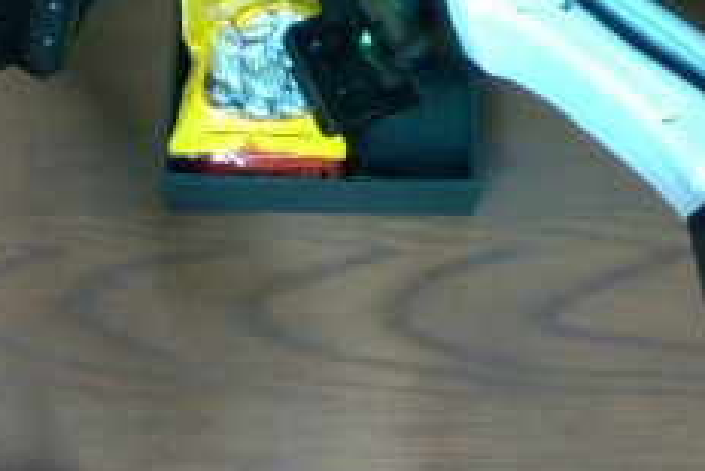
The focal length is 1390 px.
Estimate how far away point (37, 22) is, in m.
0.685
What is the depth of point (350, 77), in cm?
78.2
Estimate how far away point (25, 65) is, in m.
0.700
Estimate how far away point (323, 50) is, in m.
0.788
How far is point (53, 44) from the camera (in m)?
0.686
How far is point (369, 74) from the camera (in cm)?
76.8
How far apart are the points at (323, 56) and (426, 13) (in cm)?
15.6
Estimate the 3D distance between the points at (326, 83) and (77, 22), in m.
0.146
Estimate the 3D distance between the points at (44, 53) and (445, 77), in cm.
23.8
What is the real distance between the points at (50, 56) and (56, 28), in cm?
1.7
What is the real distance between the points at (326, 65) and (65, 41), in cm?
15.7
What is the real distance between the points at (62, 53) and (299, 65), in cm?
14.1
